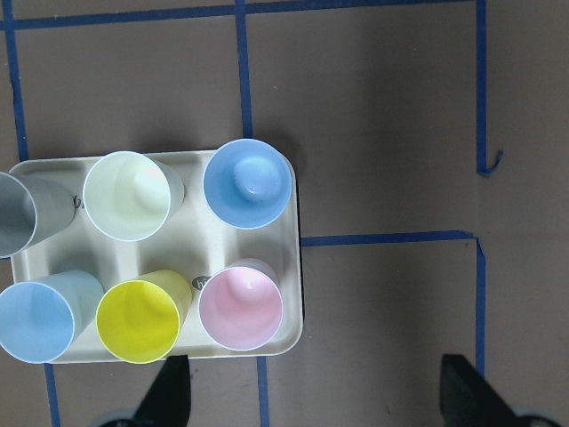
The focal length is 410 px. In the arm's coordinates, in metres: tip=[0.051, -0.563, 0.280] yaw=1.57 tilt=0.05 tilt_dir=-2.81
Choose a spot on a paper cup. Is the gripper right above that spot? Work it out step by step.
Paper cup: at (143, 311)
Where the gripper would land: (305, 251)
Gap right in the picture: about -0.169 m
Gap up in the picture: about -0.055 m
Picture right, in the arm's axes = (cos(yaw), sin(yaw)) = (cos(1.57), sin(1.57)) = (0.001, 1.000)
Picture up, in the arm's axes = (-sin(yaw), cos(yaw)) = (-1.000, 0.001)
Move = gap right * picture right + gap up * picture up = -0.169 * (0.001, 1.000) + (-0.055) * (-1.000, 0.001) = (0.055, -0.169) m
Target = tip + move = (0.051, -0.563) + (0.055, -0.169) = (0.106, -0.732) m
Distance to move = sqrt(0.055^2 + (-0.169)^2) = 0.178 m
Lined up (within 0.02 m)? 0.178 >= 0.02, so no
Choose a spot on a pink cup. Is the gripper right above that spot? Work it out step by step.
Pink cup: at (240, 306)
Where the gripper would land: (305, 251)
Gap right in the picture: about -0.071 m
Gap up in the picture: about -0.056 m
Picture right, in the arm's axes = (cos(yaw), sin(yaw)) = (cos(1.57), sin(1.57)) = (0.001, 1.000)
Picture up, in the arm's axes = (-sin(yaw), cos(yaw)) = (-1.000, 0.001)
Move = gap right * picture right + gap up * picture up = -0.071 * (0.001, 1.000) + (-0.056) * (-1.000, 0.001) = (0.056, -0.071) m
Target = tip + move = (0.051, -0.563) + (0.056, -0.071) = (0.107, -0.634) m
Distance to move = sqrt(0.056^2 + (-0.071)^2) = 0.090 m
Lined up (within 0.02 m)? 0.090 >= 0.02, so no
